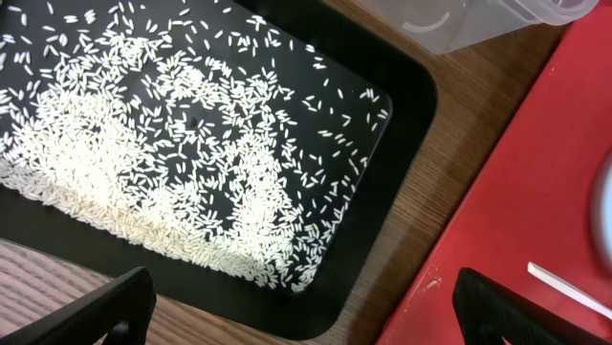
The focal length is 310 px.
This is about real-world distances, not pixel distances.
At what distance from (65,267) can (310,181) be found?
0.549ft

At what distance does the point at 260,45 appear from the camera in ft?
0.670

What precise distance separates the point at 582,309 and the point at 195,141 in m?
0.366

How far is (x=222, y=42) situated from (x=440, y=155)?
0.588 ft

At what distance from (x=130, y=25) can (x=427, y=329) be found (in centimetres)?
30.7

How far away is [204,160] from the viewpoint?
8.01 inches

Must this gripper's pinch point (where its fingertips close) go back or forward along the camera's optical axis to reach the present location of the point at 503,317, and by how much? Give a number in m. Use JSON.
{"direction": "back", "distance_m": 0.023}

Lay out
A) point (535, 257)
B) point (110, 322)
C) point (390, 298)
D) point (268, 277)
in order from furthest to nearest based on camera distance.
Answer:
1. point (535, 257)
2. point (390, 298)
3. point (268, 277)
4. point (110, 322)

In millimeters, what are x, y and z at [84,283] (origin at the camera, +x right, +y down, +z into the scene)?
(-144, 71, 199)

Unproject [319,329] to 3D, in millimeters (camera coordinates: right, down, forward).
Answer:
(8, 96, 191)

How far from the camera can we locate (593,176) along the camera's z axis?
10.68 inches

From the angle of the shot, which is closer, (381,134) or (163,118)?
(163,118)

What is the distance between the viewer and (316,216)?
0.732 feet

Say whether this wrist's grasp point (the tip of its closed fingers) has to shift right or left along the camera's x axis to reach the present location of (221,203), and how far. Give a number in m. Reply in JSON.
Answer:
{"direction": "left", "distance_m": 0.056}

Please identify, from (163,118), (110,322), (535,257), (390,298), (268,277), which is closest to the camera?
(110,322)

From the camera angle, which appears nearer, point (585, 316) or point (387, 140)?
point (387, 140)

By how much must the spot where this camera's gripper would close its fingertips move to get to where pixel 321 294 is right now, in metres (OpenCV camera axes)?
(0.012, 0.050, 0.121)

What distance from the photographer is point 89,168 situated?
0.190 metres

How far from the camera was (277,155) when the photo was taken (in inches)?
8.39

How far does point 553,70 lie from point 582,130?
0.060 metres

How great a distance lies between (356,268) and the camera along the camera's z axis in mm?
196

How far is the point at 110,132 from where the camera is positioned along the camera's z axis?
0.626 ft

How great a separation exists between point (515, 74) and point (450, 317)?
206 millimetres

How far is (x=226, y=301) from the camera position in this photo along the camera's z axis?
19.5cm

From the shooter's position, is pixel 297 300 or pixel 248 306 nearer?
pixel 248 306

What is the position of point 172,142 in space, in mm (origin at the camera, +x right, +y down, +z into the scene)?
(-86, -20, 198)

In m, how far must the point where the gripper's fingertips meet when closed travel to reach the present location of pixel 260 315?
0.121
